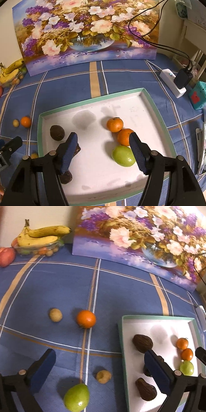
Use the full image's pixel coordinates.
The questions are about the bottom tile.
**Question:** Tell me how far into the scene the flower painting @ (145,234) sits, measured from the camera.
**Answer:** about 26.6 centimeters

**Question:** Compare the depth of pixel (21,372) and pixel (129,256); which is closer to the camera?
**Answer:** pixel (21,372)

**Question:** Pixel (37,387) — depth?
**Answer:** about 5.4 centimeters

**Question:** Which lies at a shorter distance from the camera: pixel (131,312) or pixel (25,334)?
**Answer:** pixel (25,334)

